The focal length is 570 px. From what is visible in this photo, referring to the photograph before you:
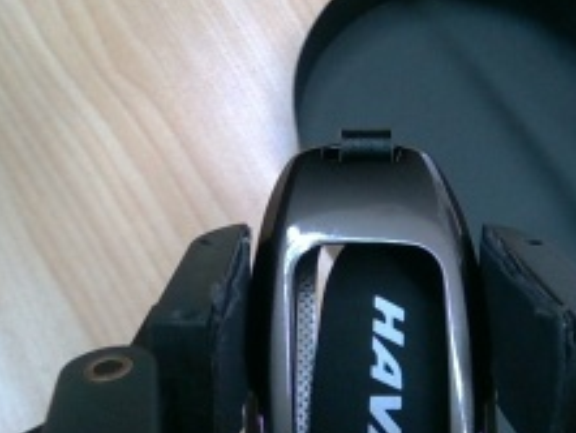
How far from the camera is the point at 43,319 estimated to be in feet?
0.78

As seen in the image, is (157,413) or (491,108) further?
(491,108)

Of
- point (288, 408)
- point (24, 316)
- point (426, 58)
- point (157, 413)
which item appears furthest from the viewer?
point (426, 58)

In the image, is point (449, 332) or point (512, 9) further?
point (512, 9)

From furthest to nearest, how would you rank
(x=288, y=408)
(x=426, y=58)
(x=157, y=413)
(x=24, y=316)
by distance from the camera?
(x=426, y=58) > (x=24, y=316) > (x=288, y=408) > (x=157, y=413)

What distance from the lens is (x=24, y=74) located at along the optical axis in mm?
276

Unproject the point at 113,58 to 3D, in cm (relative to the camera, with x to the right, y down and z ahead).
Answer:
(-8.2, -7.5, 27.5)

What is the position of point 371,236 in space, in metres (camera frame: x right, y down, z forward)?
(0.013, 0.003, 0.088)

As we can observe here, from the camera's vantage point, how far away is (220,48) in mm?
274

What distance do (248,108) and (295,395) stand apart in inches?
7.75

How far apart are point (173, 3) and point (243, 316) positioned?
0.764ft

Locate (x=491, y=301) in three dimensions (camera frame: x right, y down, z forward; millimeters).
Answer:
(32, 14, 88)

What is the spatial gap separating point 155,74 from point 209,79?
0.03m

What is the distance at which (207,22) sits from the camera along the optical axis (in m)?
0.28

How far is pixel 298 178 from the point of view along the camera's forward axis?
0.10 m

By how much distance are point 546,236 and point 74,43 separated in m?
0.23

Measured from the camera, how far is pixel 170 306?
0.07 meters

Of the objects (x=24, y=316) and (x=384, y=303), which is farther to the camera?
(x=24, y=316)

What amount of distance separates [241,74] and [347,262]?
198 mm

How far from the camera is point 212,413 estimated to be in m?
0.07

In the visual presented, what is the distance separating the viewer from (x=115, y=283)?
241 mm

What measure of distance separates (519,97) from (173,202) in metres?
0.16

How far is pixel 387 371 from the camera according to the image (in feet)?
0.27
